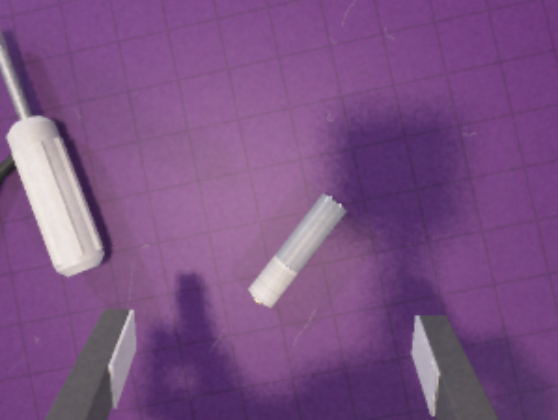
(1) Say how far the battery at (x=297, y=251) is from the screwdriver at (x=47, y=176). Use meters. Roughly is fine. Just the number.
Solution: 0.09
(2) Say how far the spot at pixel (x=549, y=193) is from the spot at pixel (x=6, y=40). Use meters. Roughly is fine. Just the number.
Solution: 0.21
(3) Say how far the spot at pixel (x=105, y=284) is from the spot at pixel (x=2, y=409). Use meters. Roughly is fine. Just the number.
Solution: 0.06
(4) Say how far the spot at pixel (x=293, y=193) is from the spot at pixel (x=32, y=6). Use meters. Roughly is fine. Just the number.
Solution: 0.12
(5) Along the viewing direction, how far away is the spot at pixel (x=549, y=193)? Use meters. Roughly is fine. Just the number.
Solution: 0.23
